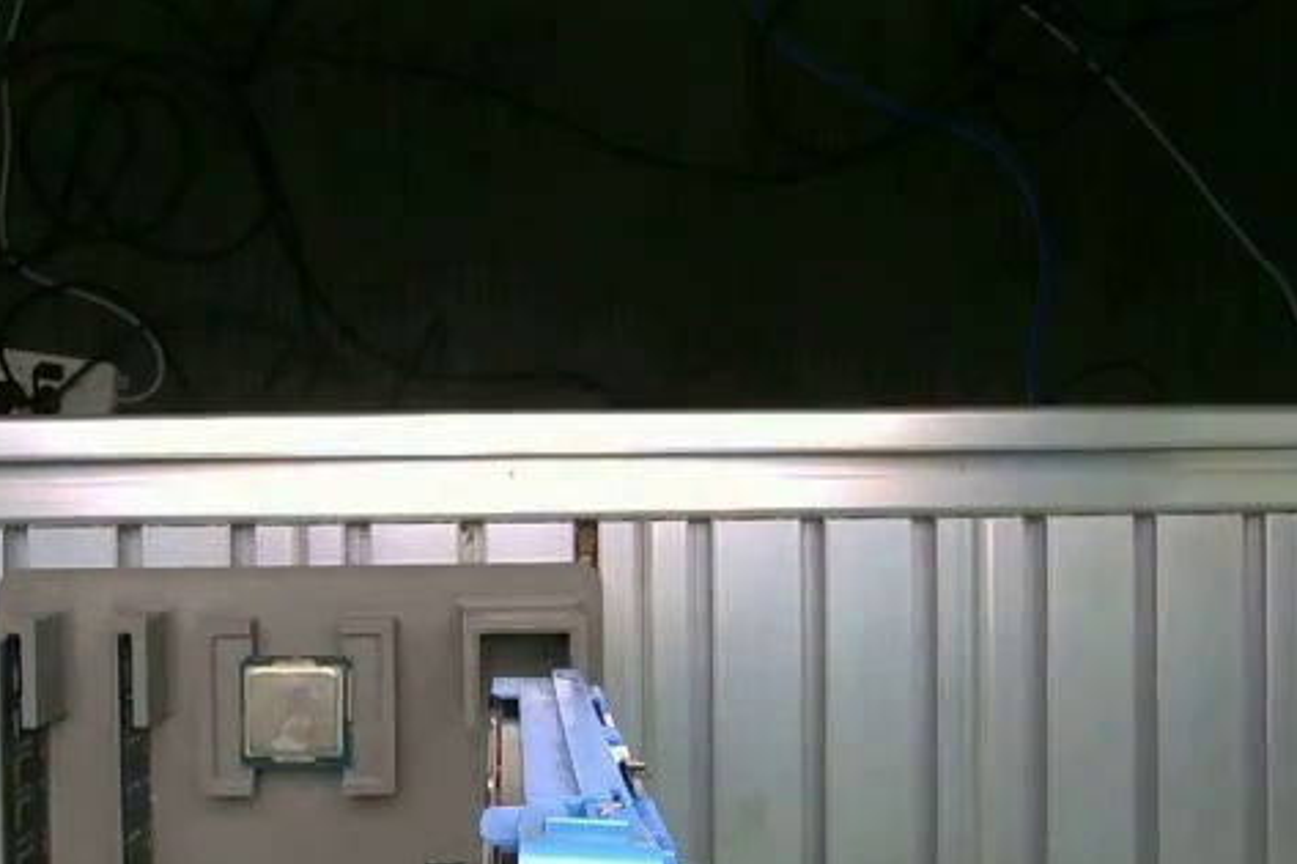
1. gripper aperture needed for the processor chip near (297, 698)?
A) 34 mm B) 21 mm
A
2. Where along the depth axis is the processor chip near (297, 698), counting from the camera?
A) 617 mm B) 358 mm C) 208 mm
B
